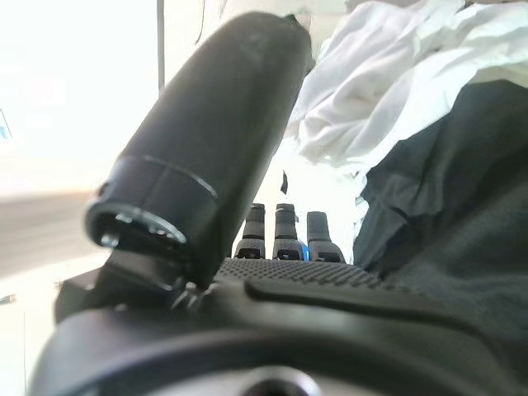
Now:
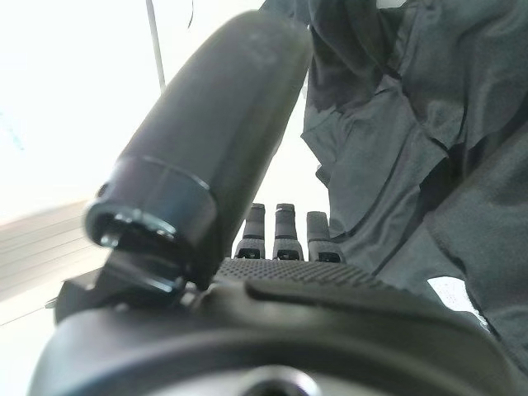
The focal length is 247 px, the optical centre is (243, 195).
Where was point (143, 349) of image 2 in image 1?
on the gripper
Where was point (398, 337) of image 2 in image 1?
on the gripper
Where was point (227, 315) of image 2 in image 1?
on the gripper
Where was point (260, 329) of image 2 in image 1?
on the gripper
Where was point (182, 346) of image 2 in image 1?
on the gripper
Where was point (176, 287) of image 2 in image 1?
on the gripper
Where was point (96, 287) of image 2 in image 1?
on the gripper
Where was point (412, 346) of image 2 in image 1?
on the gripper
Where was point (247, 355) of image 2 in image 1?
on the gripper
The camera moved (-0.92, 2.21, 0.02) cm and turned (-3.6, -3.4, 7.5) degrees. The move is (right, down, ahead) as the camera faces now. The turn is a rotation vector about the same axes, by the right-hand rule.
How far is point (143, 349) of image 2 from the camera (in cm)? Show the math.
Same point in image 1: it moves with the camera, so can't triangulate
Depth by eye ≈ 4.2 cm
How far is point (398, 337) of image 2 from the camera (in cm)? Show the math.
Same point in image 1: it moves with the camera, so can't triangulate
Depth by eye ≈ 4.6 cm
